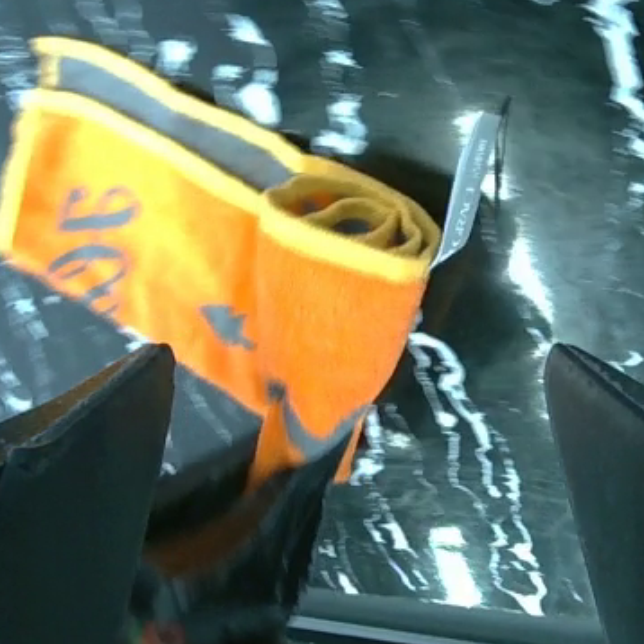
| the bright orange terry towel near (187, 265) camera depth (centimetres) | 34.5 |
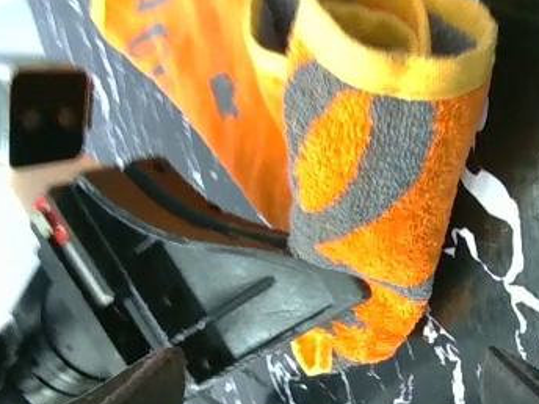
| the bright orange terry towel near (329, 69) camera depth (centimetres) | 14.7 |
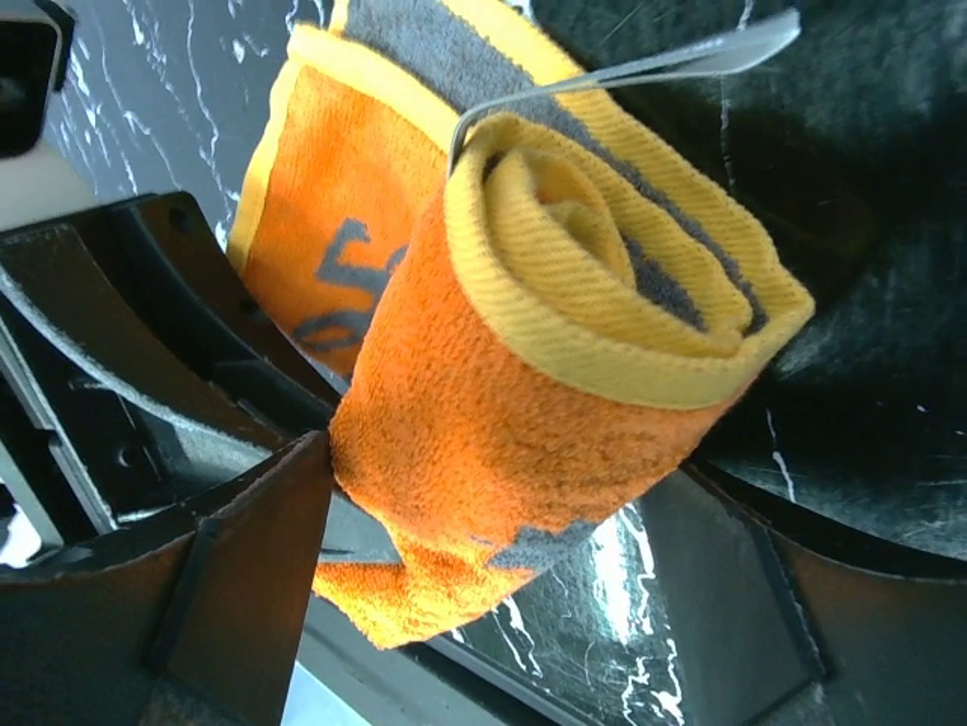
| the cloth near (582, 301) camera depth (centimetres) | 8.9 |
